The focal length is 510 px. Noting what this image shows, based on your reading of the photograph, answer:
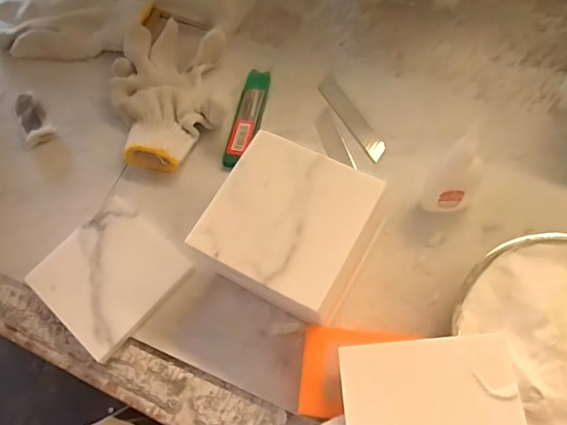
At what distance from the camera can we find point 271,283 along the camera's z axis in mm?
319

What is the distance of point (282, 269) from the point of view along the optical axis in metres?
0.323

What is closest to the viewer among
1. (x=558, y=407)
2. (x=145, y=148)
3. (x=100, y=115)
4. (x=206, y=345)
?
(x=558, y=407)

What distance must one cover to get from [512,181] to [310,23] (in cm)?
26.5

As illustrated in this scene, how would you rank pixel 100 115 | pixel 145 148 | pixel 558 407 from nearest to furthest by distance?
pixel 558 407 → pixel 145 148 → pixel 100 115

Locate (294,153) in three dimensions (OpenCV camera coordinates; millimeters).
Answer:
(8, -41, 357)

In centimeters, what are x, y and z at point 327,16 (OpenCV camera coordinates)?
(4.7, -20.8, 53.9)

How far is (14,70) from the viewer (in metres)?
0.530

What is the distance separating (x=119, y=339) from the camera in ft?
1.285

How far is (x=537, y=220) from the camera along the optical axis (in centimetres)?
40.6

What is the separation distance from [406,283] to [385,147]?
123 millimetres

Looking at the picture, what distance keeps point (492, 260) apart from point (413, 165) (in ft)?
0.366

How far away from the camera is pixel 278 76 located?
0.494 meters

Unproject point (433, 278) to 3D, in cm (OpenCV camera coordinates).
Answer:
(11.7, 5.1, 39.3)

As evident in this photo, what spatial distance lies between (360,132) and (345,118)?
22 mm

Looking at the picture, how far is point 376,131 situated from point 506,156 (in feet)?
0.364

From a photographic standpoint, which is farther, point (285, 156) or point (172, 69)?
point (172, 69)

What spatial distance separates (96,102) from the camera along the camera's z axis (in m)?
0.498

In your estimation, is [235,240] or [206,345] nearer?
[235,240]

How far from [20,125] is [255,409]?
1.136 feet

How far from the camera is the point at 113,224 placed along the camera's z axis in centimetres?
43.2

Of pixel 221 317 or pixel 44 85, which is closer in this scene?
pixel 221 317

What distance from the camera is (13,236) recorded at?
43.9 centimetres
